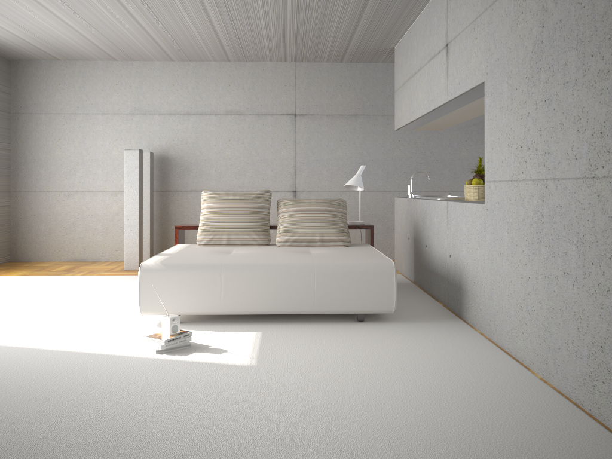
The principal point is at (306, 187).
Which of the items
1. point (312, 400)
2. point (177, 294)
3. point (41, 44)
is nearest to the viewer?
point (312, 400)

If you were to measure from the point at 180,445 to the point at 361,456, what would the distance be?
2.60ft

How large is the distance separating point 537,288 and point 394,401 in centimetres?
115

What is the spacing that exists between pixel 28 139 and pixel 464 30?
22.3 feet

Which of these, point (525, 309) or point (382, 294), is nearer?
point (525, 309)

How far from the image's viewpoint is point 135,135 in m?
8.30

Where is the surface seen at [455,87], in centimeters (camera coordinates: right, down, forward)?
(136, -90, 479)

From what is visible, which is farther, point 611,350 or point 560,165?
point 560,165

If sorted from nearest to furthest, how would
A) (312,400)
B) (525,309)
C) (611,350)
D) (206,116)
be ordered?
(611,350) → (312,400) → (525,309) → (206,116)

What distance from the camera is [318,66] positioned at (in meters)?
8.40

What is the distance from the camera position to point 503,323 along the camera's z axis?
3.72 metres

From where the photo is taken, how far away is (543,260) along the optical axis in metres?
3.14

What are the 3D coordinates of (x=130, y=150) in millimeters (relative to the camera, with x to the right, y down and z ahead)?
(-2440, -514, 7350)

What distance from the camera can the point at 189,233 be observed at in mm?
8316

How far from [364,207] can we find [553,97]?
18.0ft

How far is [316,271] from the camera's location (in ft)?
14.4

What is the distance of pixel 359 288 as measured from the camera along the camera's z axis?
440 centimetres

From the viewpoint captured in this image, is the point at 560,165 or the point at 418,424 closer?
the point at 418,424

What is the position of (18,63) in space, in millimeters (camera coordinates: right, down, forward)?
(-4488, -1927, 8239)

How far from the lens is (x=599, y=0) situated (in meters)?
2.58

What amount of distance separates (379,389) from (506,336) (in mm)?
1212

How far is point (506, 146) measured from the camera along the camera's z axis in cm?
367

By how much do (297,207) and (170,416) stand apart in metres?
3.38
